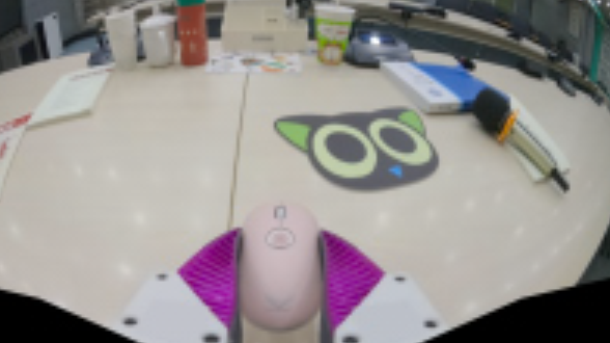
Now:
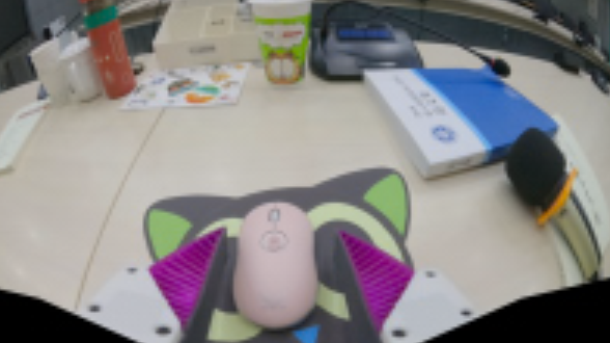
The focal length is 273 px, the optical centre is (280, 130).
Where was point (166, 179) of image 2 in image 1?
[277, 108]
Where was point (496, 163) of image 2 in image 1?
[467, 112]
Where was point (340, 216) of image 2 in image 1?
[390, 125]
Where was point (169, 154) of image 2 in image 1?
[271, 97]
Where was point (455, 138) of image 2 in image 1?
[441, 95]
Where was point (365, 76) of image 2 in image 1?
[381, 64]
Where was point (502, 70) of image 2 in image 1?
[470, 65]
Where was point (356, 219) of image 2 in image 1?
[398, 126]
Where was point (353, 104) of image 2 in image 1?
[376, 79]
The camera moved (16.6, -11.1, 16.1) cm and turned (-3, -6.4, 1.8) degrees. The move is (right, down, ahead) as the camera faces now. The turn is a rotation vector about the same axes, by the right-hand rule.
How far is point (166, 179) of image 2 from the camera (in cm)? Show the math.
Match in image 1: (277, 108)
Lens distortion: too large to triangulate
Depth ≈ 27.4 cm
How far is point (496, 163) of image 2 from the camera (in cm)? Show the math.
Match in image 1: (467, 112)
Lens distortion: too large to triangulate
Depth ≈ 25.3 cm
